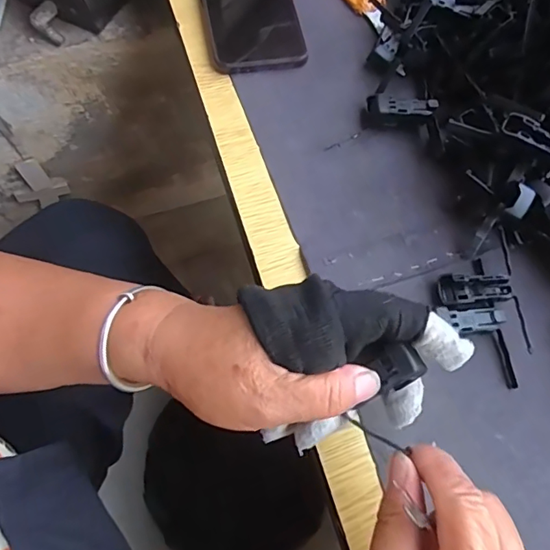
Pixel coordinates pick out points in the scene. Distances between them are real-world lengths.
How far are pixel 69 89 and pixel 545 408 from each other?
1.853 ft

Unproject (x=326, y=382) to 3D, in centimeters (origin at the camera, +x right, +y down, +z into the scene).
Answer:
(2.4, 4.7, 23.1)

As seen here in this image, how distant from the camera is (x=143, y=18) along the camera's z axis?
56.0 centimetres

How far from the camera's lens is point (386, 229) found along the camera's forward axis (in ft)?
1.15

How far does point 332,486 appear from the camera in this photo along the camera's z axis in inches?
11.70

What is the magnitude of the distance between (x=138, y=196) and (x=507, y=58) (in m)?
0.63

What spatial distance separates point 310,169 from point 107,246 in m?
0.19

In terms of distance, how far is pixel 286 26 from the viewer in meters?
0.73

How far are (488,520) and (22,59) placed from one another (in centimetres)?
57.0

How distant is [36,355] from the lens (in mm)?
297

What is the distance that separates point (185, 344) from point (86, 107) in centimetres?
47.1

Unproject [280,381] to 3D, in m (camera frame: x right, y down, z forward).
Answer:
(0.003, 0.046, 0.229)

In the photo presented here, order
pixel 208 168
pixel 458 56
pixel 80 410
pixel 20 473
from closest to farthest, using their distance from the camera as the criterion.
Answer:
pixel 20 473 < pixel 458 56 < pixel 80 410 < pixel 208 168

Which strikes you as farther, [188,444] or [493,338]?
[188,444]

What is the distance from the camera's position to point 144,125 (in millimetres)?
664

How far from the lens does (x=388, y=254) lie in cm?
34.2

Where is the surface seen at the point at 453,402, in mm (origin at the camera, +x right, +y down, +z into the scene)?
(111, 77, 315)

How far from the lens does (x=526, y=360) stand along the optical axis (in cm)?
32.1

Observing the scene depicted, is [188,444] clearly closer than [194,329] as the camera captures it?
No

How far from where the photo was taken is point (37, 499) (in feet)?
0.91

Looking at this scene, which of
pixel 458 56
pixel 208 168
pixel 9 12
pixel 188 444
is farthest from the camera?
pixel 208 168

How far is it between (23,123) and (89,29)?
154 millimetres

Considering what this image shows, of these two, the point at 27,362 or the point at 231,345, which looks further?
the point at 27,362
